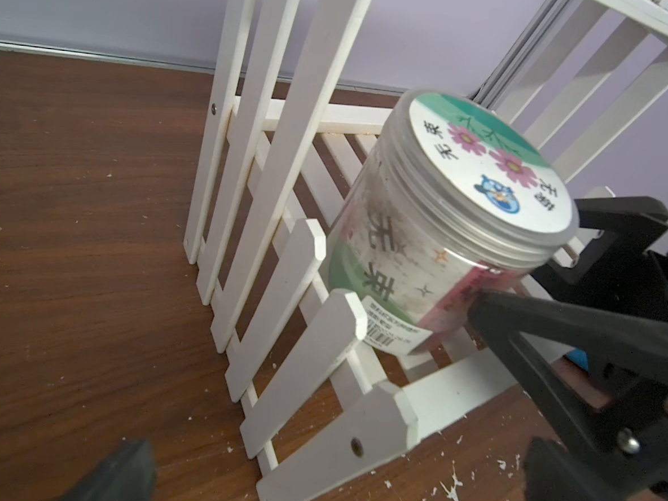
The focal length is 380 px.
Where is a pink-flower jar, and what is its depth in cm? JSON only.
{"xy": [459, 211], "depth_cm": 13.2}
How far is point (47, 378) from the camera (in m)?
0.236
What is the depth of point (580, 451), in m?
0.136
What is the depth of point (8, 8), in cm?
40.2
